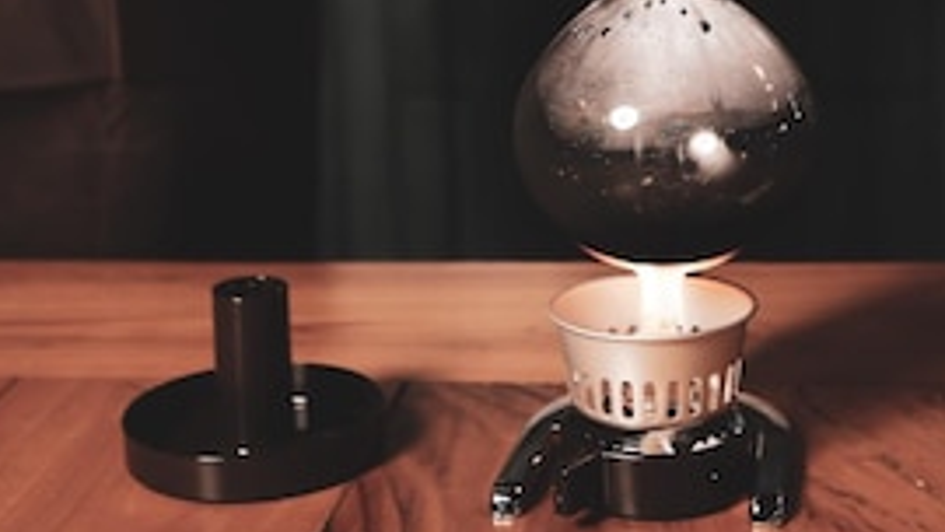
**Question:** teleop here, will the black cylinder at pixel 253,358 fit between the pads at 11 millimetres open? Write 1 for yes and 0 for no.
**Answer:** 0

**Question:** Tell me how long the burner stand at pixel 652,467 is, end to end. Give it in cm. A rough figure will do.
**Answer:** ~10 centimetres

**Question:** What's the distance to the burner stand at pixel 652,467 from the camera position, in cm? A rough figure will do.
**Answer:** ~91 centimetres

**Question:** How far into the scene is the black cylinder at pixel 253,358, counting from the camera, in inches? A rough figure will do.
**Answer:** ~38 inches

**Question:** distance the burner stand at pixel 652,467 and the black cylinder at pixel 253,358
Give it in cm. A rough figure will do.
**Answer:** ~15 centimetres

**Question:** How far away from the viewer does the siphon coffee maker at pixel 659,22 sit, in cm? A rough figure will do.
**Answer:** ~94 centimetres

